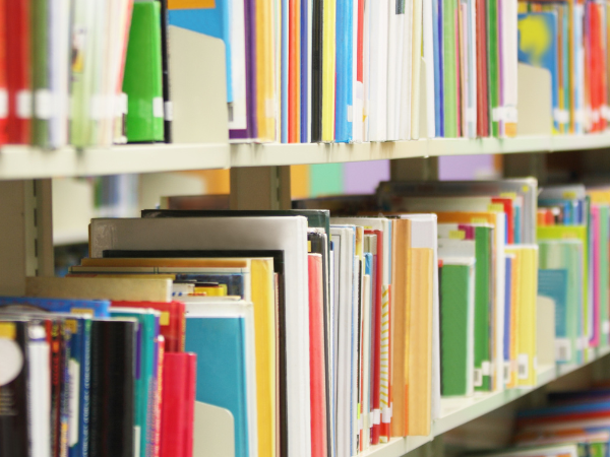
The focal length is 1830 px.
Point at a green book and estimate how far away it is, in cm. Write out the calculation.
Pixel: (483, 304)
Endpoints: (483, 391), (485, 226)
Apparent size = sqrt((485 - 483)^2 + (391 - 226)^2) = 165 px
Actual size ≈ 25.1 cm
Depth = focal length * actual size / apparent size = 1830 * 25.1 / 165 = 278.4 cm
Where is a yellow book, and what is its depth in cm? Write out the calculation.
Pixel: (420, 341)
Endpoints: (417, 435), (422, 248)
Apparent size = sqrt((422 - 417)^2 + (435 - 248)^2) = 187 px
Actual size ≈ 26.3 cm
Depth = focal length * actual size / apparent size = 1830 * 26.3 / 187 = 257.4 cm
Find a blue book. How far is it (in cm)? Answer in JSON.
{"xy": [32, 303], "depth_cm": 212.4}
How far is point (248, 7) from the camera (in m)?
2.223
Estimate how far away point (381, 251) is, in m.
2.500
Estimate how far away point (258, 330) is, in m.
2.233
